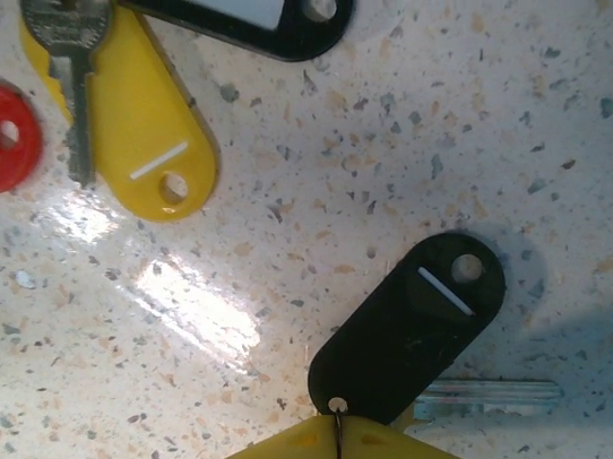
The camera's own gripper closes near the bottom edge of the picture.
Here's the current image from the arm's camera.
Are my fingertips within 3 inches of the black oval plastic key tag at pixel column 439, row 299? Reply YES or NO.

YES

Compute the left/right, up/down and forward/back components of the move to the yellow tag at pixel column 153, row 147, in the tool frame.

left: 1.5 inches, up: 2.2 inches, forward: 0.8 inches

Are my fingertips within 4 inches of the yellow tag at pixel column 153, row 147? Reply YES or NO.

YES

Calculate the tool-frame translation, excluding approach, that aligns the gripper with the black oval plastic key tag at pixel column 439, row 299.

right: 0.8 inches, up: 1.1 inches

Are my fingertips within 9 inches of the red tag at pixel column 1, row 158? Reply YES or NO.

YES

